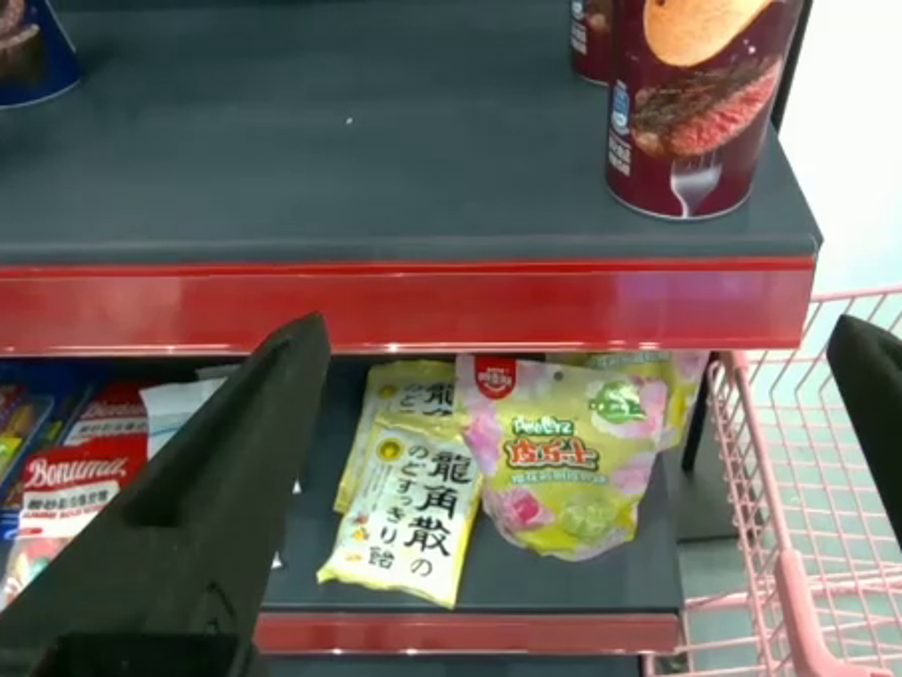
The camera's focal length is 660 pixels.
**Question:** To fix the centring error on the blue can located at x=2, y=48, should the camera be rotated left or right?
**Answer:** Left

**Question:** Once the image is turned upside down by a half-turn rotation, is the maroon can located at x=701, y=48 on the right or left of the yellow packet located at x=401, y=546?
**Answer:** Left

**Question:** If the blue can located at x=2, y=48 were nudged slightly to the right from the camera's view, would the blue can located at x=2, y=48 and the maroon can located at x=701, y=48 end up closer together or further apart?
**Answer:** Closer together

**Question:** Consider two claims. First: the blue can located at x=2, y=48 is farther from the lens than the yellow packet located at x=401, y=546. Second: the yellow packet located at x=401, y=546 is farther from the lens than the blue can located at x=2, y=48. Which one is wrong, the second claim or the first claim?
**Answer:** The first claim

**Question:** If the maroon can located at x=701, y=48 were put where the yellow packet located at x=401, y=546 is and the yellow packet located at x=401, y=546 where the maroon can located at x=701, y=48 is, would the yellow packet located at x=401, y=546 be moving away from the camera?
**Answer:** No

